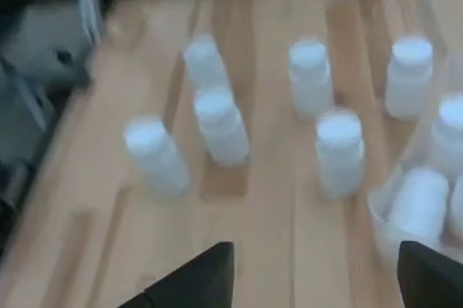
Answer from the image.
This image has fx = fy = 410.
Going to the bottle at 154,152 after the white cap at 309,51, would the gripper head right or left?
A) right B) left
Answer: B)
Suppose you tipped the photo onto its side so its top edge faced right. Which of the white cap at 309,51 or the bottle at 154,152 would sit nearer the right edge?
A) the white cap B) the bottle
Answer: A)
